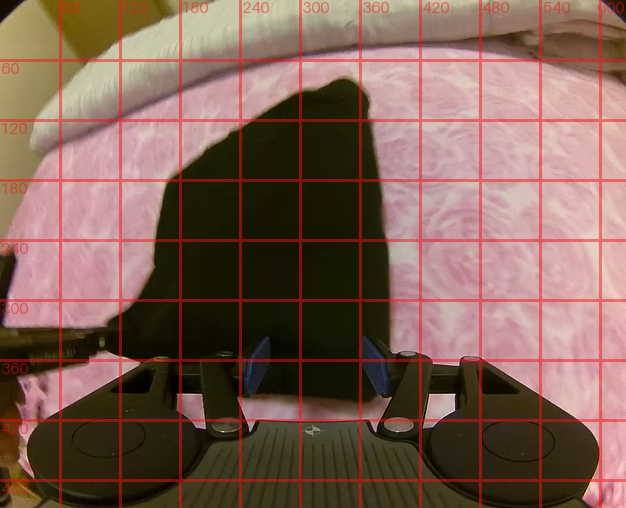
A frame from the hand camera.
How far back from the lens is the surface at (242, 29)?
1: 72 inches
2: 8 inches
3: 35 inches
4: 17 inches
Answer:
4
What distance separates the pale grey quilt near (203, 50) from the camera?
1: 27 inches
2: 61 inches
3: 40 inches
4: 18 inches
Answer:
4
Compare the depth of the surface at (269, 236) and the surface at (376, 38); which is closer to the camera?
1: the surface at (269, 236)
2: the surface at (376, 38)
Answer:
1
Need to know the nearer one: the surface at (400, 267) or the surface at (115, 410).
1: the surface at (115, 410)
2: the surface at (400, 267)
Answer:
1
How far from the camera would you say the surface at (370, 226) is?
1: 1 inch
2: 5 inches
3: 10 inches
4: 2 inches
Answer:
3
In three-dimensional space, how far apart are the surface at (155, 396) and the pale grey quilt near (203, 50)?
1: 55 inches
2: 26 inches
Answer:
2
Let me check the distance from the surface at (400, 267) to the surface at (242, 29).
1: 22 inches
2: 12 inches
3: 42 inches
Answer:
1
